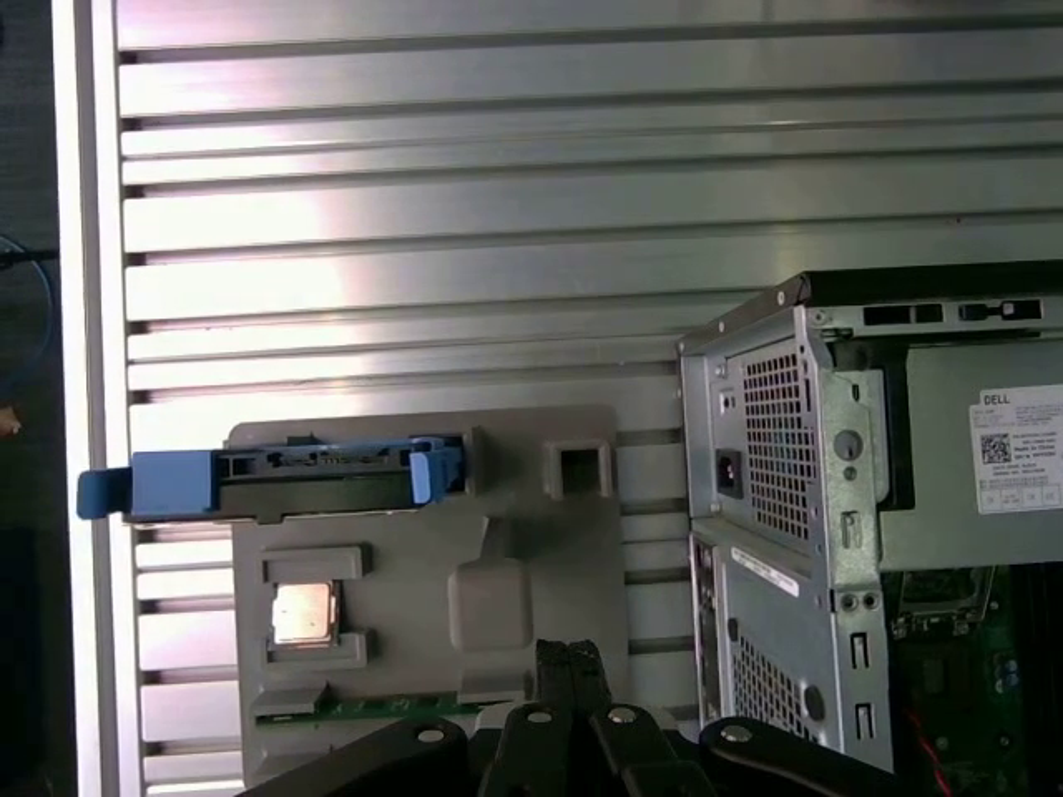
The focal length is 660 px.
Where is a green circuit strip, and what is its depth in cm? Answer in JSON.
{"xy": [401, 706], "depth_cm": 34.9}
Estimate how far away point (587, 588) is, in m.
0.368
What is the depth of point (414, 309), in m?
0.377
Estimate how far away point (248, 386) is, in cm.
37.3
